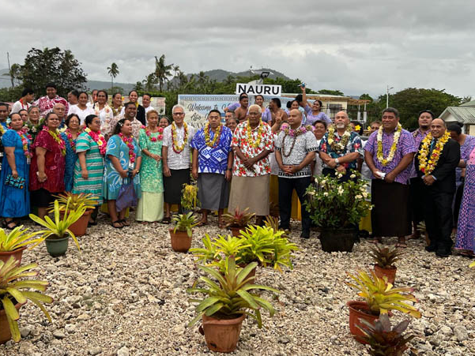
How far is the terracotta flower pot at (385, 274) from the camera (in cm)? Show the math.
Endpoints: (373, 271), (396, 271)
True span ≈ 23.8 cm
Apparent span = 396 − 373 = 23 px
Focal length ≈ 450 px
Depth = focal length × true span / apparent span = 450 × 23.8 / 23 = 465.7 cm
